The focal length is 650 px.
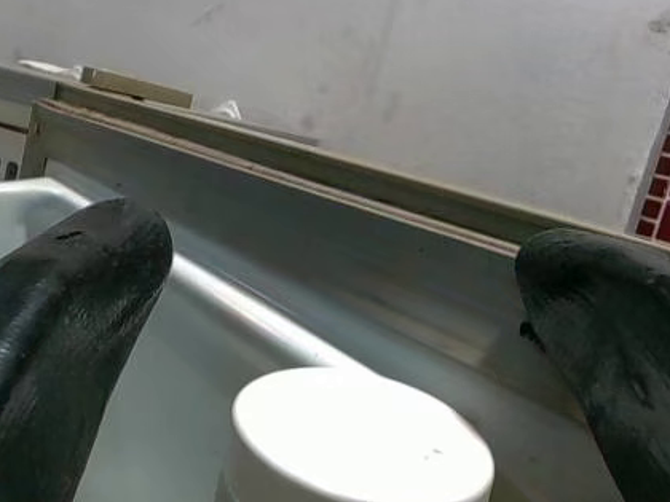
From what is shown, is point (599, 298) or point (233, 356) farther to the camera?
point (233, 356)

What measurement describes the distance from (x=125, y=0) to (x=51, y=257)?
0.874 metres

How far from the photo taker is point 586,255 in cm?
9.2

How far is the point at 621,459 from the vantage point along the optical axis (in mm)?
85

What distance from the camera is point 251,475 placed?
0.076 meters

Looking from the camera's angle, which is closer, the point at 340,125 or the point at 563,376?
the point at 563,376

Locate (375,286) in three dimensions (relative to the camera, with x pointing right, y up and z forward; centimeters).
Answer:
(0.9, -0.7, 14.4)

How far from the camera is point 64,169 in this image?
27.5 centimetres

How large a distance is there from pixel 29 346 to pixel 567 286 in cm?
7.1

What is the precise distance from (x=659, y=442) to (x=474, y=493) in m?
0.022

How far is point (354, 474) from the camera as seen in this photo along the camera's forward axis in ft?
0.252

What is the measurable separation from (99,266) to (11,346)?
1.8 cm

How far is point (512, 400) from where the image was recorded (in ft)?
0.376

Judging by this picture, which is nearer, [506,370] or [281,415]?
[281,415]

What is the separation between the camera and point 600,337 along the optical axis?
0.284 feet

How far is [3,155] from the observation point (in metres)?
0.481

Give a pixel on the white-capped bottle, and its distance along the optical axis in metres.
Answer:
(358, 466), 0.079 metres

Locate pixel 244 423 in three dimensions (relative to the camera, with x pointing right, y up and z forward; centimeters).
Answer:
(-1.1, -2.1, 8.0)
